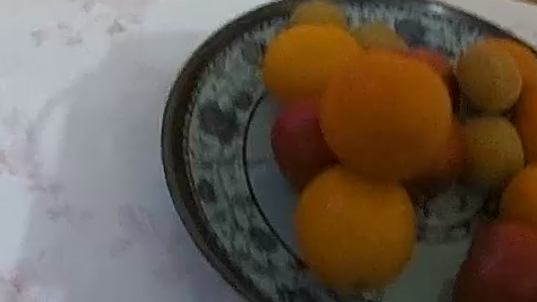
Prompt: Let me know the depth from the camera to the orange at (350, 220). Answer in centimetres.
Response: Approximately 14.4 cm.

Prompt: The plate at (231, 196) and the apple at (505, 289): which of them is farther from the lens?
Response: The plate sits farther back.

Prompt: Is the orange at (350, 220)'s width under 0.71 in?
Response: no

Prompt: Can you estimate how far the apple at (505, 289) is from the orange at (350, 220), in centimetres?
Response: Approximately 4.6 cm.

